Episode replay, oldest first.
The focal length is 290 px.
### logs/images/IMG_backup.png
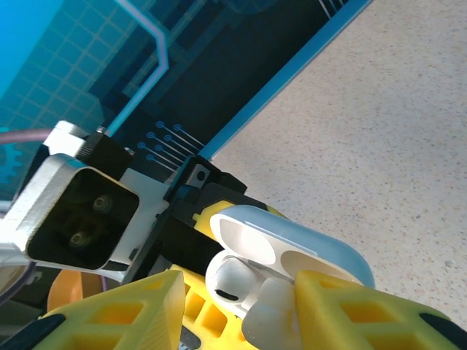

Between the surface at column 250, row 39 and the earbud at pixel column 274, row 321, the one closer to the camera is the earbud at pixel column 274, row 321.
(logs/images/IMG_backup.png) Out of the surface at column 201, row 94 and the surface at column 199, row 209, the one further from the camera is the surface at column 201, row 94.
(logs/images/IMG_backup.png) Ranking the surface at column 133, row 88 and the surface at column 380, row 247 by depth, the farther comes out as the surface at column 133, row 88.
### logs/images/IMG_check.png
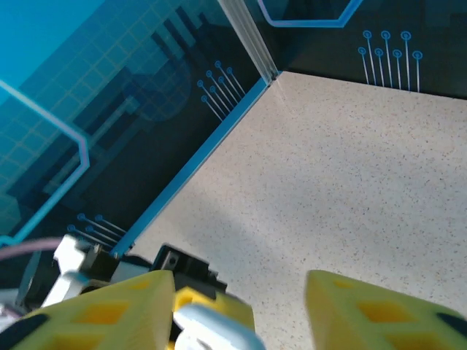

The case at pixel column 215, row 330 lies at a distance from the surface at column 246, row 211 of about 47.9 centimeters.
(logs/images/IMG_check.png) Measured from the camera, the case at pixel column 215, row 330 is 14.8 centimeters away.
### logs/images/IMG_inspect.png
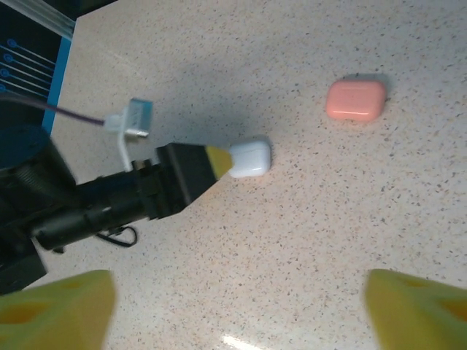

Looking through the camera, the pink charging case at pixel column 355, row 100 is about 30.0 centimeters away.
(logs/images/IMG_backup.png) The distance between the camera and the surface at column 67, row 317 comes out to 6.2 centimeters.
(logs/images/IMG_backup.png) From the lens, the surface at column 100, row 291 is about 76.3 centimeters away.
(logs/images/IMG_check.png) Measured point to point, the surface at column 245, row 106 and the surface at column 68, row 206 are 54.3 centimeters apart.
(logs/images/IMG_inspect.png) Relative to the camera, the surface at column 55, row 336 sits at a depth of 6.4 centimeters.
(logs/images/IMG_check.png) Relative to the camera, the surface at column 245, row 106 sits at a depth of 84.7 centimeters.
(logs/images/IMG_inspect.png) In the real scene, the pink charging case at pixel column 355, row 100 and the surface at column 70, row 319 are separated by 30.9 centimeters, point to point.
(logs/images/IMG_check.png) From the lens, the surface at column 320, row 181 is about 57.3 centimeters away.
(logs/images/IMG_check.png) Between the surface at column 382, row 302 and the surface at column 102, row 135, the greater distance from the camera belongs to the surface at column 102, row 135.
